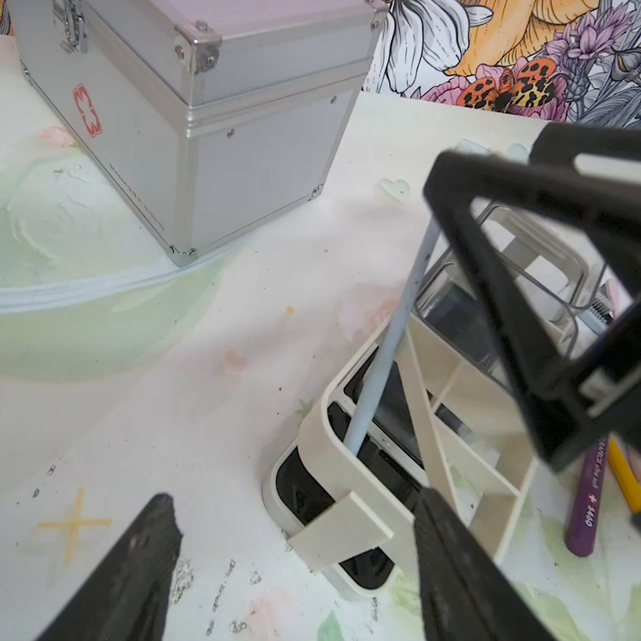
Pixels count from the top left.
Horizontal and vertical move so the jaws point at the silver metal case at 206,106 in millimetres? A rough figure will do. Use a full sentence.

To center the silver metal case at 206,106 on the tool axis, the gripper moves 49 millimeters to the left and 61 millimeters up.

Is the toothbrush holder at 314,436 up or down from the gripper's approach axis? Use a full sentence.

In the gripper's own frame, the vertical direction toward the toothbrush holder at 314,436 is down.

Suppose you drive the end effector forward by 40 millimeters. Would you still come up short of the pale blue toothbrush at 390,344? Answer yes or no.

yes

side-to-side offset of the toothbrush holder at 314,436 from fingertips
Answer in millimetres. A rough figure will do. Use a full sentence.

Laterally, the toothbrush holder at 314,436 lies away from the gripper tips by 6 millimeters to the right.

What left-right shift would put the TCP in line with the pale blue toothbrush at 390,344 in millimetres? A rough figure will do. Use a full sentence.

The arm's lateral step to align the jaws with the pale blue toothbrush at 390,344 is 39 millimeters to the right.

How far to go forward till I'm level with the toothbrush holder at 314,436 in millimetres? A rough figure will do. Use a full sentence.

The remaining forward travel before the fingers are even with the toothbrush holder at 314,436 is 63 millimeters.

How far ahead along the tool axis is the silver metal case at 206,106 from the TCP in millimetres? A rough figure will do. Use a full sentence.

The approach depth from the fingertips to the silver metal case at 206,106 is about 178 millimeters.

